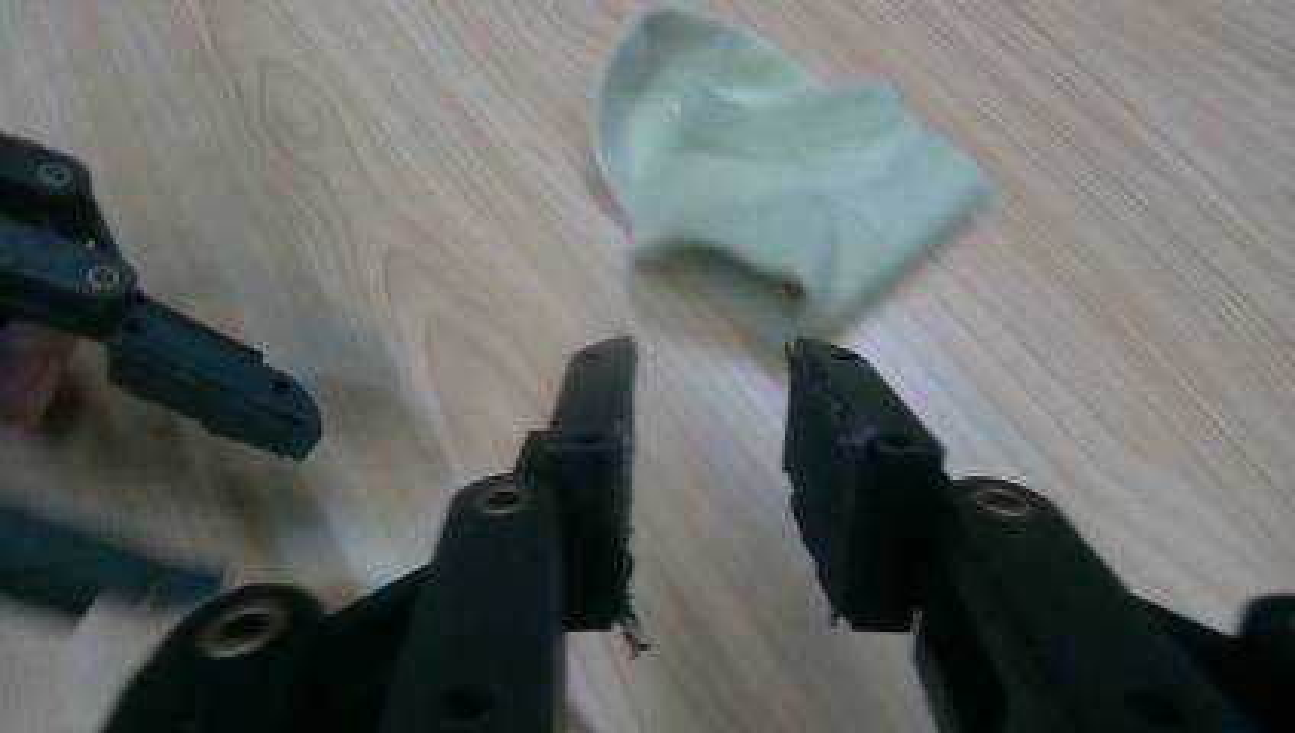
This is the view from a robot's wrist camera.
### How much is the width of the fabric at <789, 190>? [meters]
0.102 meters

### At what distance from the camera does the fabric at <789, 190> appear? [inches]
7.3 inches

